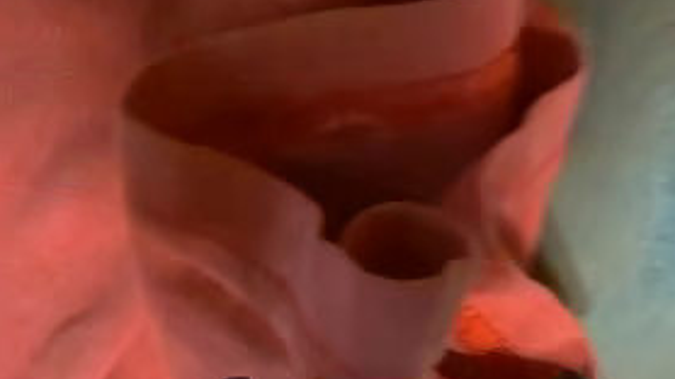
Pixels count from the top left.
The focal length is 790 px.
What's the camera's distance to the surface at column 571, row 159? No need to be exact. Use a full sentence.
The surface at column 571, row 159 is at a depth of 121 millimetres.
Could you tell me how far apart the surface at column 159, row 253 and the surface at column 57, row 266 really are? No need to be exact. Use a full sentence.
Measured in 3D, the distance from the surface at column 159, row 253 to the surface at column 57, row 266 is 43 millimetres.
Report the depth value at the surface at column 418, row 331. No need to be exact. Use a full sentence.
Judging by eye, the surface at column 418, row 331 is 104 millimetres from the camera.
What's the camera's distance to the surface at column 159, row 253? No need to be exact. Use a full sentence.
Relative to the camera, the surface at column 159, row 253 sits at a depth of 117 millimetres.
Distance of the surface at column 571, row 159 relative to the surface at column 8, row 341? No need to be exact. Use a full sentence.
The Euclidean distance from the surface at column 8, row 341 to the surface at column 571, row 159 measures 114 millimetres.
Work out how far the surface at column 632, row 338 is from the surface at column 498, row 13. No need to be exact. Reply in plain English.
Straight-line distance, the surface at column 632, row 338 to the surface at column 498, row 13: 62 millimetres.
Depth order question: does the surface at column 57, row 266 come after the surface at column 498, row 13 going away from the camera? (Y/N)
Y
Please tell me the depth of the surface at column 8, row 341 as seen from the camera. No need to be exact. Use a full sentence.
The surface at column 8, row 341 lies at roughly 161 millimetres from the camera.
